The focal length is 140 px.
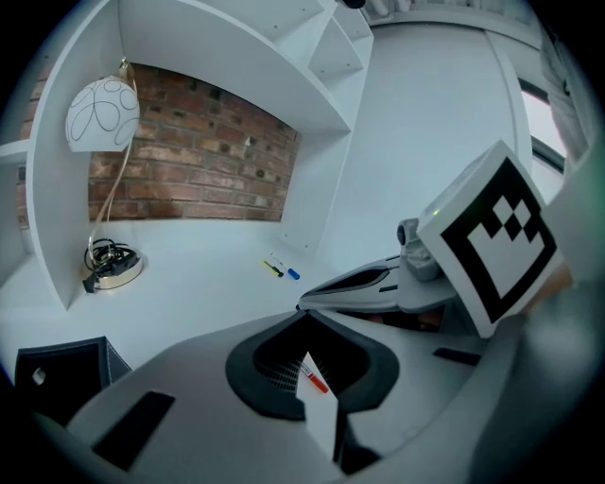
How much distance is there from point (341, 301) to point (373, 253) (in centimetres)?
40.2

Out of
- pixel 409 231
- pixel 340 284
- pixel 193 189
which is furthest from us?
pixel 193 189

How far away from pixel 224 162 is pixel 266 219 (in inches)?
12.79

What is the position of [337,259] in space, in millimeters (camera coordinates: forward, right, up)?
(520, 124, -79)

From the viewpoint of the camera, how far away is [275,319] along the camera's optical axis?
0.086 meters

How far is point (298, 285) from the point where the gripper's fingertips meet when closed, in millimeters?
261

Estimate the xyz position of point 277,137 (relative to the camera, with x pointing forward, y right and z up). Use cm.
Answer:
(55.5, -12.0, 45.0)

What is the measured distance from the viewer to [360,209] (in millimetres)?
460

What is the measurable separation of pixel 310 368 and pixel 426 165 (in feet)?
1.841

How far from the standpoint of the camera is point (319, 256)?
1.854ft

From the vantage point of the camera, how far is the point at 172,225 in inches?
13.03

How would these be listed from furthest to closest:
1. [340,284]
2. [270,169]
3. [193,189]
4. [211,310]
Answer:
1. [270,169]
2. [193,189]
3. [211,310]
4. [340,284]

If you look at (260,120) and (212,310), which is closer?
(212,310)

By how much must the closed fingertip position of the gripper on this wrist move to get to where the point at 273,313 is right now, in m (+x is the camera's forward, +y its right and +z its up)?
(0.139, -0.066, -0.089)

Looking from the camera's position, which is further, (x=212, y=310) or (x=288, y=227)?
(x=288, y=227)

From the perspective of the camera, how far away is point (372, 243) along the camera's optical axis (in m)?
0.443

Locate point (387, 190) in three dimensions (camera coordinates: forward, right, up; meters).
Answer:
(0.404, 0.261, 0.151)

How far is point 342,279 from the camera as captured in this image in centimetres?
13.7

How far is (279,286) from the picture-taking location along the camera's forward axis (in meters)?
0.334

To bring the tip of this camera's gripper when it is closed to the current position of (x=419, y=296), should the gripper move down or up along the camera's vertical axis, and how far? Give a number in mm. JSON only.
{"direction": "up", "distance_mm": 26}

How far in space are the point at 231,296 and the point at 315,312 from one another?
0.229 metres

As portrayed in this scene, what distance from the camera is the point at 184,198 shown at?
39.0 cm

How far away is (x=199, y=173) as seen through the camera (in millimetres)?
397

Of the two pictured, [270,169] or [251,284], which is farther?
[270,169]

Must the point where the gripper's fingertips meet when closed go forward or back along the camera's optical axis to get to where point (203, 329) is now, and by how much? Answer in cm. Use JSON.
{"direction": "forward", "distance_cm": 6.0}

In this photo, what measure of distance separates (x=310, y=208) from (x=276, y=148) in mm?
319

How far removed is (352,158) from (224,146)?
457 millimetres
